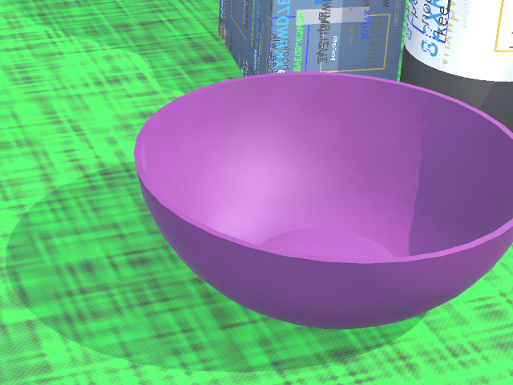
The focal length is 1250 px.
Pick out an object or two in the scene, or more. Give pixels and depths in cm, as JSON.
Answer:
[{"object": "bowl", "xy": [329, 194], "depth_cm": 58.8}]

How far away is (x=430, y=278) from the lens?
1.510 ft

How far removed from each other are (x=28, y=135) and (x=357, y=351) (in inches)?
9.35

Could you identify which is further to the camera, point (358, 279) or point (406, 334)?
point (406, 334)

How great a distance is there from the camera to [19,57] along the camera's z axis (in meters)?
0.738

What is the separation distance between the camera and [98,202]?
1.951ft

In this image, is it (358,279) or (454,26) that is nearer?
(358,279)

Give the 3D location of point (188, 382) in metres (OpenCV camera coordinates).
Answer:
(-0.026, 0.072, 0.480)

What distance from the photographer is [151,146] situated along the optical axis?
0.534 meters

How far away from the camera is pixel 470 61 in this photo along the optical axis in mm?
639

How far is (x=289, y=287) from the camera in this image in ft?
1.507

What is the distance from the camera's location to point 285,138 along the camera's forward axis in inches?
23.29

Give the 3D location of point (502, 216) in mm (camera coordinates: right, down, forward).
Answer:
(104, 10, 529)

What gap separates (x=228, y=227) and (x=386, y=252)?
7.2 centimetres

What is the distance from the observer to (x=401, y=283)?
0.457 m

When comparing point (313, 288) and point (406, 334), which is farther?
point (406, 334)

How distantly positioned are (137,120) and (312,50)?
3.98 inches

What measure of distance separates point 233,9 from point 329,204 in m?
0.195
